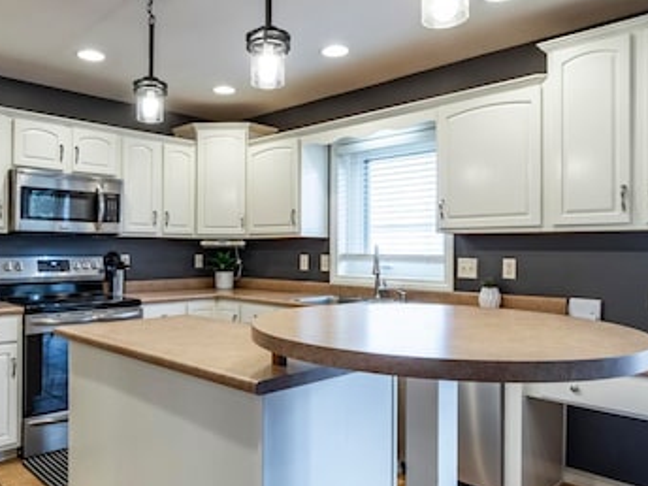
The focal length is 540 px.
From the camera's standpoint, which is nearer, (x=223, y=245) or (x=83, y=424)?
(x=83, y=424)

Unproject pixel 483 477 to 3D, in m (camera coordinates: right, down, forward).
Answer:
(0.77, 1.16, 2.78)

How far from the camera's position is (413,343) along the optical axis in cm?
112

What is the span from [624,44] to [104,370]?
2599 millimetres

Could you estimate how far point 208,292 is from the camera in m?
4.29

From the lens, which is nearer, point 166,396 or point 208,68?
point 166,396

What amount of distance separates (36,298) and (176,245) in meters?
1.35

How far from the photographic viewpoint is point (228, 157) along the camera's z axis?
4.32 metres

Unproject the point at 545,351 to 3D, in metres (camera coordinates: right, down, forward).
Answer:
(0.41, 0.20, 1.07)

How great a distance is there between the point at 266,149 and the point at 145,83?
2.17 meters

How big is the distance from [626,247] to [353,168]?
6.19 feet

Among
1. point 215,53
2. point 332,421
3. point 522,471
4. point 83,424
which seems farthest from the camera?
point 215,53

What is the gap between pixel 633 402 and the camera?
236 centimetres

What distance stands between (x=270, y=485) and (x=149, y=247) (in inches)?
133

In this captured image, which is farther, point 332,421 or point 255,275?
point 255,275

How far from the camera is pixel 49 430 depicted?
3171 millimetres

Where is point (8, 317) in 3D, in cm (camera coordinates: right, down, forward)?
(-186, 44, 303)

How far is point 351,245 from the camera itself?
4.12 metres

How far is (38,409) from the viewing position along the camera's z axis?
3132mm

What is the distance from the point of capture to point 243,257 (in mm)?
4895

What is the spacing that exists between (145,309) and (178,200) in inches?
38.1

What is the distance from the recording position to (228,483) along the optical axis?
4.62 ft

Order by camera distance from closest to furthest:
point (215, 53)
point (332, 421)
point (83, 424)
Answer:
point (332, 421) → point (83, 424) → point (215, 53)
